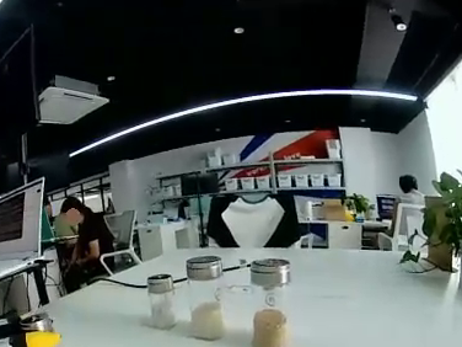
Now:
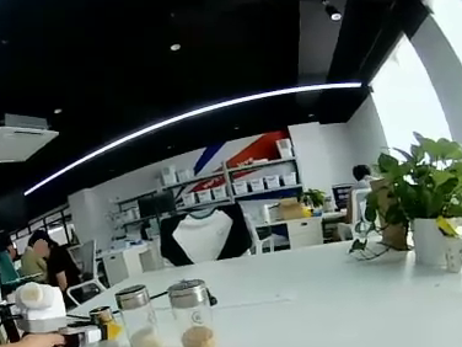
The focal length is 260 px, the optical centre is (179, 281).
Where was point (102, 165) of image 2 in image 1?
[148, 138]
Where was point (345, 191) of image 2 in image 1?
[389, 202]
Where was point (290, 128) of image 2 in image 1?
[341, 130]
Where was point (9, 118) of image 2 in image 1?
[59, 80]
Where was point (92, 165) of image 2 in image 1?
[138, 137]
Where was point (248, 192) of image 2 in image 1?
[292, 187]
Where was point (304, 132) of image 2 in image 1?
[354, 136]
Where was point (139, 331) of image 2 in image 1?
[204, 305]
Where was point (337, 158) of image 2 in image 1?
[384, 167]
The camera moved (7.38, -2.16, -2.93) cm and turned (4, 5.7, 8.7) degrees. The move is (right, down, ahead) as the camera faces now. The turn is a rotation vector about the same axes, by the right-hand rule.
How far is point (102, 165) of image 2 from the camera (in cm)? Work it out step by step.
Same point in image 1: (148, 138)
Lens distortion: too large to triangulate
Depth by eye ≈ 509.5 cm
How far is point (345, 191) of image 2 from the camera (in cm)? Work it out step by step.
Same point in image 1: (389, 202)
Lens distortion: too large to triangulate
Depth by eye ≈ 246.8 cm
